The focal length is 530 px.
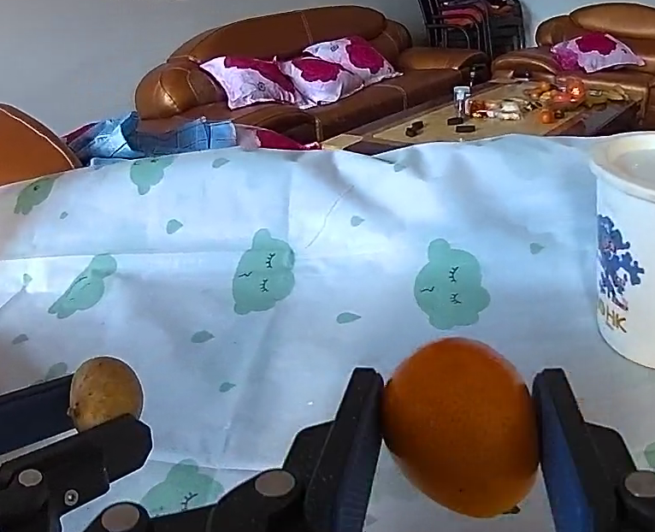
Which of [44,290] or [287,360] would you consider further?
[44,290]

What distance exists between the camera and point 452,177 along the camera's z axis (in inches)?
13.05

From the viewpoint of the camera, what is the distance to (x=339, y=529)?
0.076 meters

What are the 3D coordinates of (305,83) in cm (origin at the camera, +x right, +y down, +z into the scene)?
(-13.9, -92.3, 258.1)

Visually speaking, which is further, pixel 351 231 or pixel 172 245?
pixel 172 245

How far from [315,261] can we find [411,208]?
0.071 meters

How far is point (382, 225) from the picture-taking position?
0.332 m

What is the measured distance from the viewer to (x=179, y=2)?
265.4 centimetres

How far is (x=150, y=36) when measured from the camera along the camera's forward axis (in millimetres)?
2598

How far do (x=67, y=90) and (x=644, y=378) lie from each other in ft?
9.091

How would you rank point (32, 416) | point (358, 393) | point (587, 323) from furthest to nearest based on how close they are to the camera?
point (587, 323) > point (32, 416) > point (358, 393)

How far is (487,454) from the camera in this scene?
95mm

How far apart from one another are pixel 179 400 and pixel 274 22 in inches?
120.17

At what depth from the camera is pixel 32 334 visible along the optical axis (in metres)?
0.331

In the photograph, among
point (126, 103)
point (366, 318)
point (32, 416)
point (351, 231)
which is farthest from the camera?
point (126, 103)

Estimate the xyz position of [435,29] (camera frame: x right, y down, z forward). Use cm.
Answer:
(78.2, -186.0, 377.0)

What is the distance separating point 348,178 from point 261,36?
2774 millimetres

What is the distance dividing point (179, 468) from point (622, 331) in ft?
0.706

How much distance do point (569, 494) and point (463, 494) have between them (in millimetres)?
26

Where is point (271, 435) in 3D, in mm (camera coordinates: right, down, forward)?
(-27, 75, 225)

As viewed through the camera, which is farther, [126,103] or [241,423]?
[126,103]

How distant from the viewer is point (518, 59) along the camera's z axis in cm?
306.1

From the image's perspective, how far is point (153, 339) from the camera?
305 millimetres
